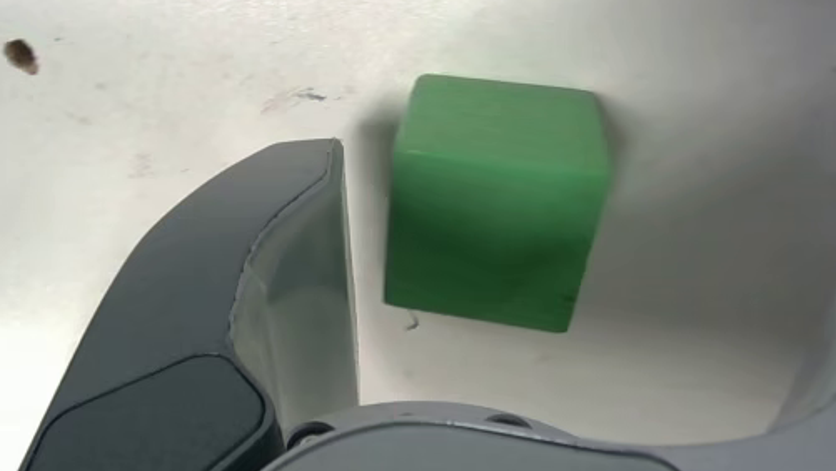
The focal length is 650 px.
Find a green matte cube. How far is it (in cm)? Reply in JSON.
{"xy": [496, 206], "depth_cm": 12.3}
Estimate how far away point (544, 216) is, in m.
0.121
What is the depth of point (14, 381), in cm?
26.6
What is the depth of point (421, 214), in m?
0.128
